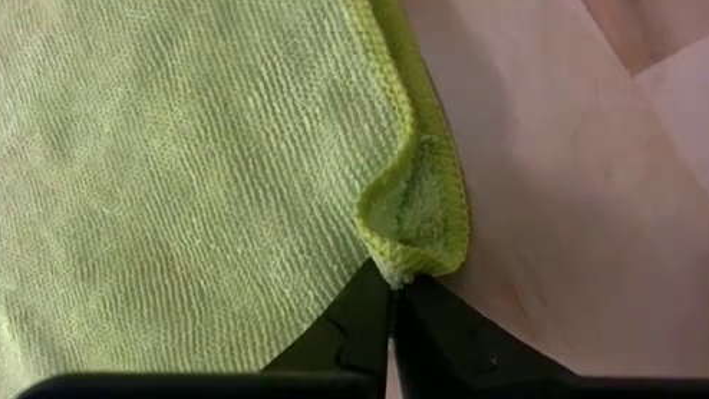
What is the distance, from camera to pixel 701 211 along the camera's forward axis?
0.287 ft

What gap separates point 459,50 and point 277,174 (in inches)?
2.12

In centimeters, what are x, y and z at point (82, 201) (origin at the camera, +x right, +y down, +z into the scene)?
(-8.6, 0.1, 14.6)

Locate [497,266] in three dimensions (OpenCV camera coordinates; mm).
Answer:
(31, 14, 100)

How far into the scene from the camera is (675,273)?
0.292 feet

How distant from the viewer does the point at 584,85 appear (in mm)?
94

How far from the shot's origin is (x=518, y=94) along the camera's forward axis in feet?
0.324

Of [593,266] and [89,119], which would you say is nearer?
[593,266]

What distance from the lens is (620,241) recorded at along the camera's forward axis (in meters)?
0.092

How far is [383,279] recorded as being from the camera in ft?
0.305

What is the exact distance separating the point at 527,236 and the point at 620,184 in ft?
0.068

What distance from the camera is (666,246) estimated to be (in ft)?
0.293

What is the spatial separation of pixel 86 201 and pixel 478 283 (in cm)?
12.1

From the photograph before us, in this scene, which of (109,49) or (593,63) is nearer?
(593,63)

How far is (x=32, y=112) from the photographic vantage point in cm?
15.5

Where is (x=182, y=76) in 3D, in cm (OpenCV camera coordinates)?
(-4.9, -3.5, 13.3)

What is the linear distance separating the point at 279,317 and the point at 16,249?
0.103 metres

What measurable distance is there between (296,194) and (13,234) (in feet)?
0.359

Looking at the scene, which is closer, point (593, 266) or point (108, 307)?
point (593, 266)

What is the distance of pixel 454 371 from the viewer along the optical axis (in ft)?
0.200
